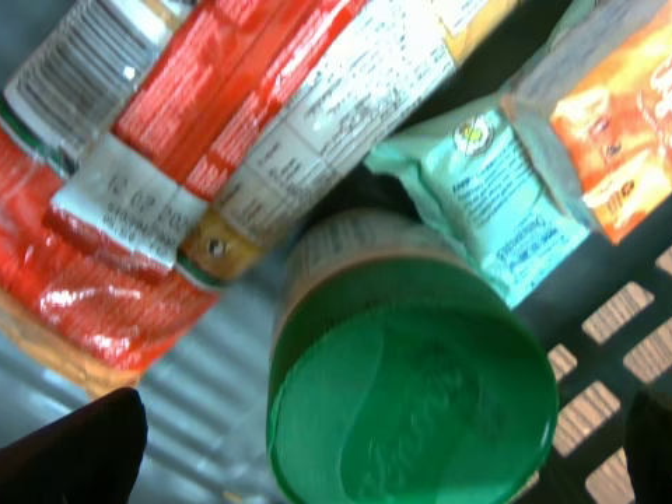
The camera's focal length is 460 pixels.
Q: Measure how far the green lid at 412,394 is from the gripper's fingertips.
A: 1.0 cm.
